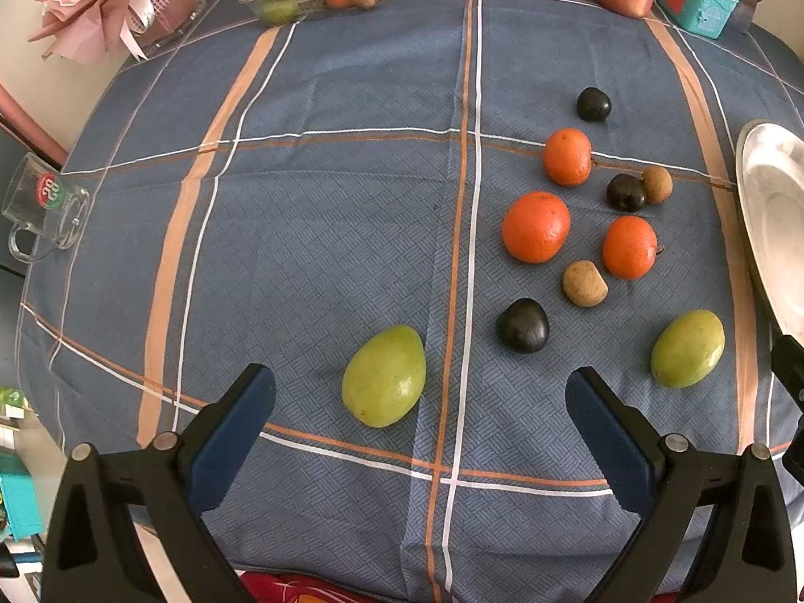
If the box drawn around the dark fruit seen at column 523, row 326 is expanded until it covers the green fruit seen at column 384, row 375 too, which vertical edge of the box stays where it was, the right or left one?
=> Right.
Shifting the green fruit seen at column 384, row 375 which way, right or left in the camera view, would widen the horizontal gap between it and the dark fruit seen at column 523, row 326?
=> Left.
